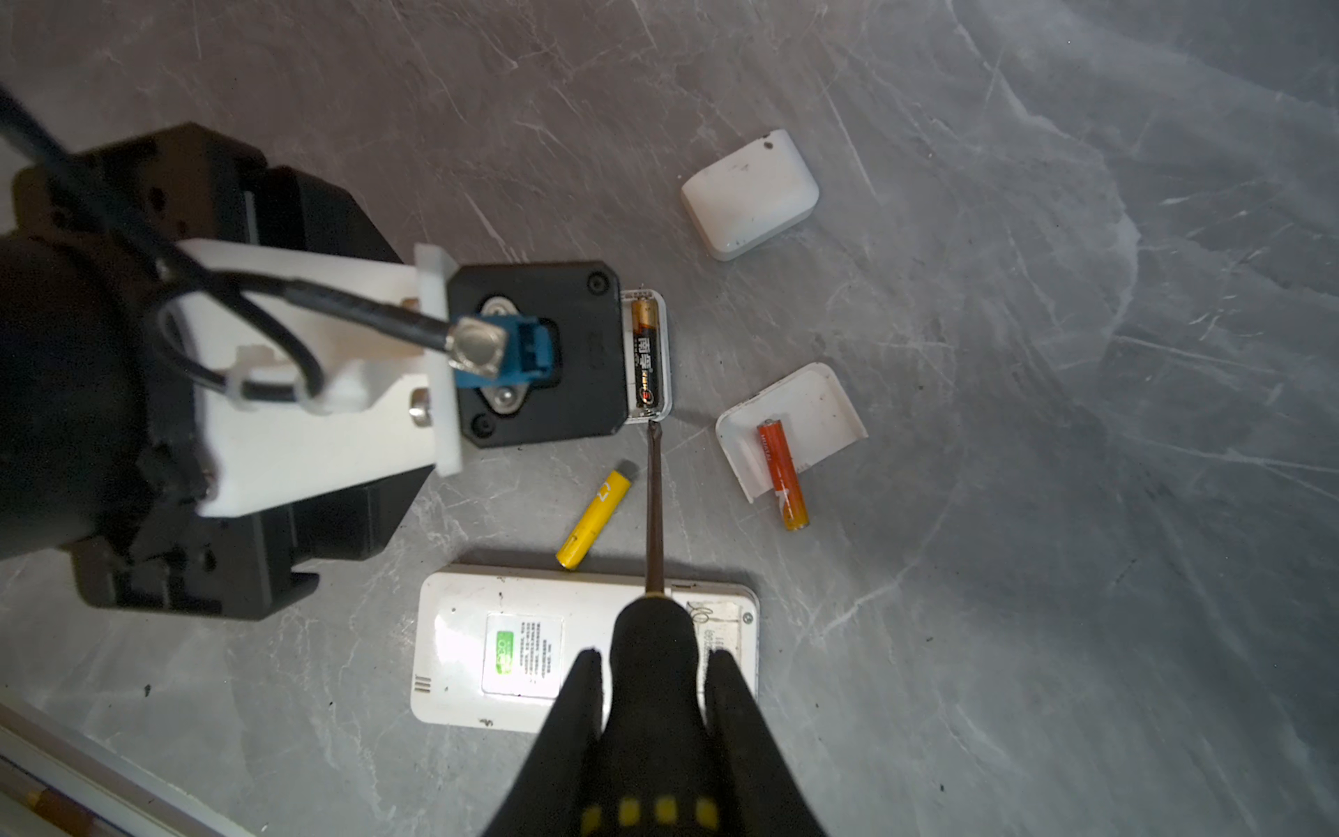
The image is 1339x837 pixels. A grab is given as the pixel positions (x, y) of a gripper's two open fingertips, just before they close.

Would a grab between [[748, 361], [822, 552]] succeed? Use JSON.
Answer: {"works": true}

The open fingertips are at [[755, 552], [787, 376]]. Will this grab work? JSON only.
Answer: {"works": false, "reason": "slips"}

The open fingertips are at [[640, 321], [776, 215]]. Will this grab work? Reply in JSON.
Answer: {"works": false, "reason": "finger_hits_object"}

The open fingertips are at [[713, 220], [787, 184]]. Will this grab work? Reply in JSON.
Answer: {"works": false, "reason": "too_narrow"}

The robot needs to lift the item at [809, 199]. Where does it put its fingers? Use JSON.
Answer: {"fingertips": [[720, 146], [780, 261]]}

